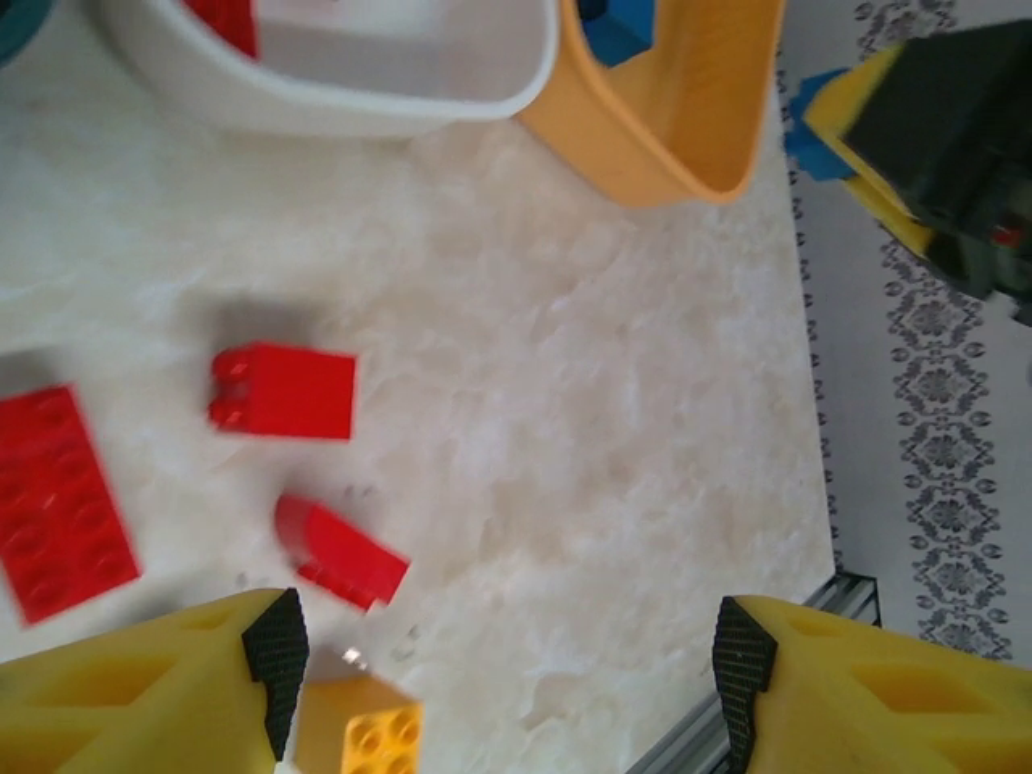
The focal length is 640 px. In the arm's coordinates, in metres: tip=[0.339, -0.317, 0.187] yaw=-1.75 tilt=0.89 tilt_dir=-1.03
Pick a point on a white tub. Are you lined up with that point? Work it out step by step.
White tub: pixel (345, 68)
Going straight down, the gripper lands at: (176, 516)
Error right in the picture ≈ 0.054 m
Error up in the picture ≈ 0.181 m
Picture right, in the arm's axes = (cos(yaw), sin(yaw)) = (cos(-1.75), sin(-1.75)) = (-0.178, -0.984)
Picture up, in the arm's axes = (-sin(yaw), cos(yaw)) = (0.984, -0.178)
Move = error right × picture right + error up × picture up = 0.054 × (-0.178, -0.984) + 0.181 × (0.984, -0.178) = (0.168, -0.085) m
Target = tip + move = (0.339, -0.317) + (0.168, -0.085) = (0.507, -0.402) m
Distance to move = √(0.168² + (-0.085)²) = 0.188 m
Lined up (within 0.02 m)? 0.188 ≥ 0.02, so no
